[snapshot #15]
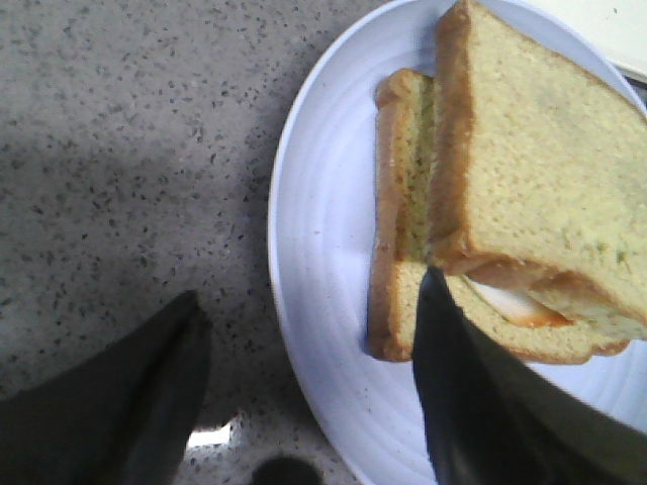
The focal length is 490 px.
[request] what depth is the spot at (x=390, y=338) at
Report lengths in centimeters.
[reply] 17.9
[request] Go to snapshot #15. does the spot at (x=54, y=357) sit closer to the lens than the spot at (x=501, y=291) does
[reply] Yes
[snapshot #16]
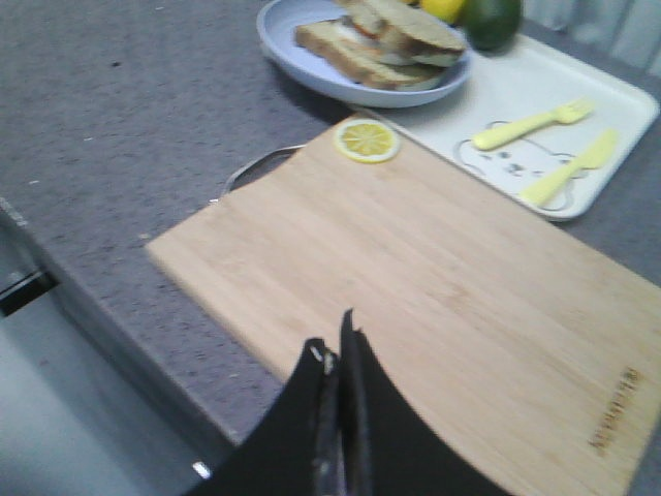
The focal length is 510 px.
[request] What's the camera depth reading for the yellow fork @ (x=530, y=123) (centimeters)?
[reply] 51.1
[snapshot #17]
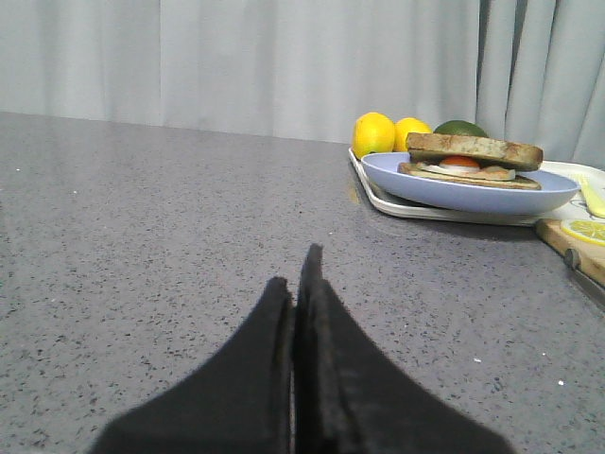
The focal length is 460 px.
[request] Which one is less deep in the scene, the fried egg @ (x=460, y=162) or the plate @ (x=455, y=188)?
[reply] plate
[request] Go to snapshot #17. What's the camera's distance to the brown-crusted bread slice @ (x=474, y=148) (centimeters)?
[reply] 48.3
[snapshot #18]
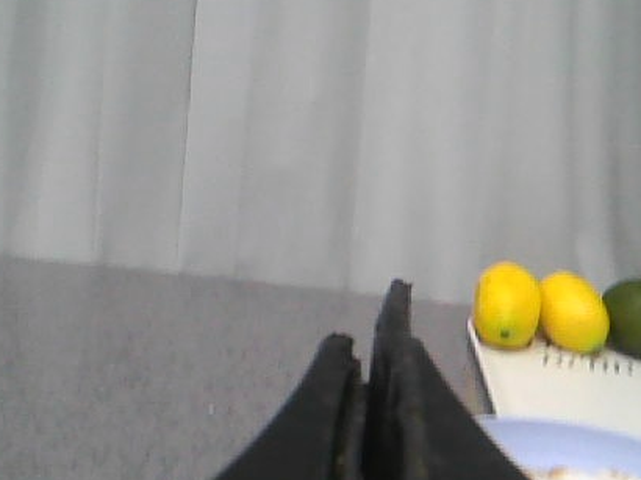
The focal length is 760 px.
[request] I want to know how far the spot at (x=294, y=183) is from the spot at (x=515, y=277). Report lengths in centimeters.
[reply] 25.7
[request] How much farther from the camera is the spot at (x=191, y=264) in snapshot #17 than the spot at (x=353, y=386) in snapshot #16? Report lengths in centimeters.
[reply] 25.4
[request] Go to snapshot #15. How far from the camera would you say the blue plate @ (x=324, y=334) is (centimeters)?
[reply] 18.0
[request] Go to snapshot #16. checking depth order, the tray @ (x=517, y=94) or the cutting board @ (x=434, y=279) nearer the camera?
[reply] cutting board
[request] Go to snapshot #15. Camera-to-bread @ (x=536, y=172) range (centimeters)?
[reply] 17.0
